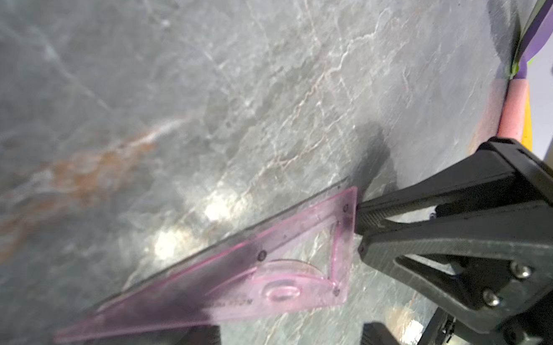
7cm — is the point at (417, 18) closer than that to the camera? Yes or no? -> No.
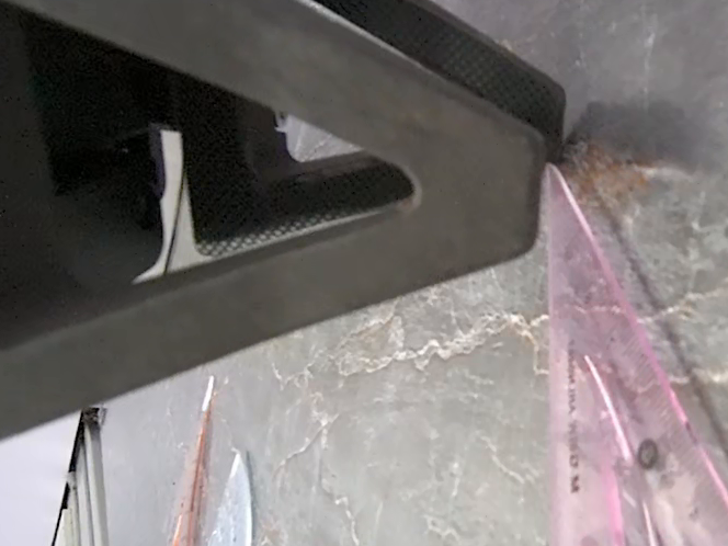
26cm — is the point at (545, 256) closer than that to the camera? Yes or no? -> Yes.
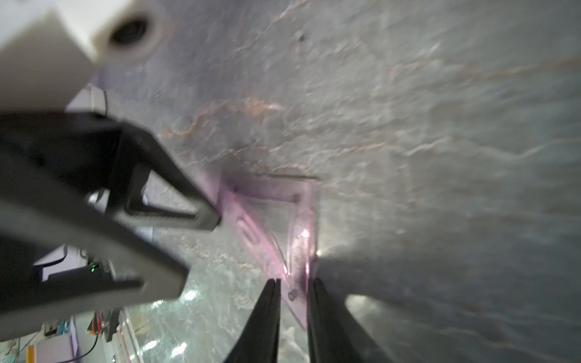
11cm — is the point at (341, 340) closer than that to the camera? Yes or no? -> Yes.
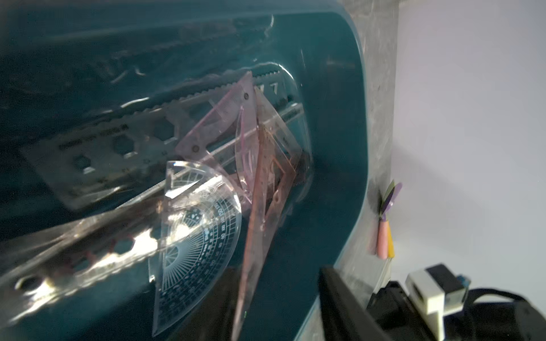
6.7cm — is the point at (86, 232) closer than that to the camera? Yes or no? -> No.
